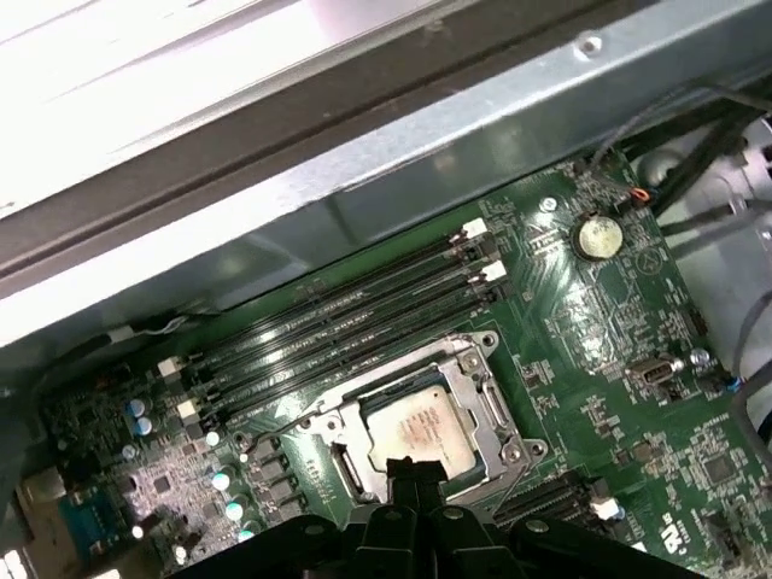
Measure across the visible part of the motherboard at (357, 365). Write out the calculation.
Actual span ≈ 28.5 cm
Opposite edges: (119, 364), (722, 368)
Span in pixels = √((722 - 119)² + (368 - 364)²) = 603 px
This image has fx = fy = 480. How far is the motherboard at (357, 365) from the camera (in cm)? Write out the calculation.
Depth = focal length × actual span / span in pixels = 480 × 28.5 / 603 = 22.7 cm
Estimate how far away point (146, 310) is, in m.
0.172
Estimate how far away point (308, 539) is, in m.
0.103
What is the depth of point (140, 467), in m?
0.225
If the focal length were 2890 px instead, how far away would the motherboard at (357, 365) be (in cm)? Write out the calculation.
Depth = focal length × actual span / span in pixels = 2890 × 28.5 / 603 = 136.6 cm
